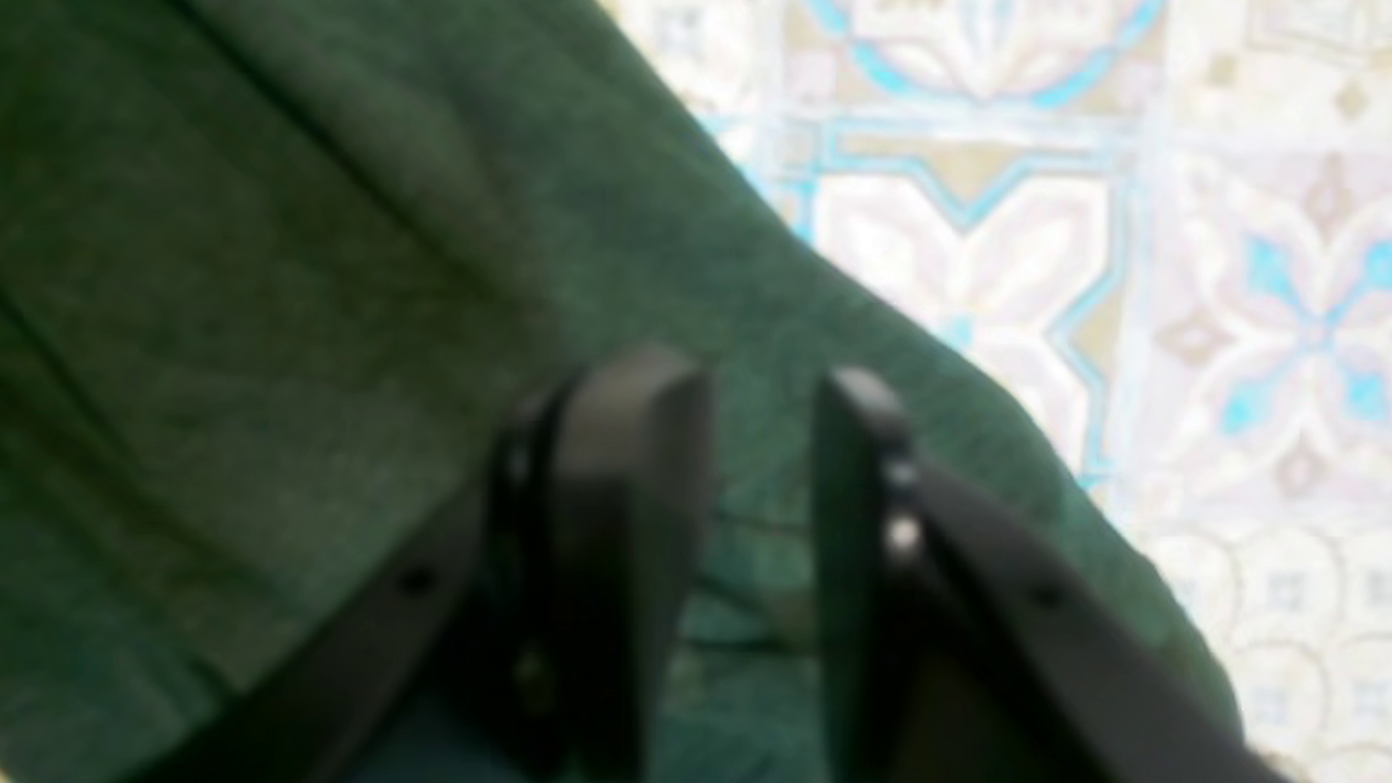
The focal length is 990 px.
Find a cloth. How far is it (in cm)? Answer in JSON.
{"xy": [111, 209], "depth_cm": 17.4}
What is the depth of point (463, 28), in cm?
18.2
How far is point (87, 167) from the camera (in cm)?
17.2
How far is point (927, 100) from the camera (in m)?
0.20
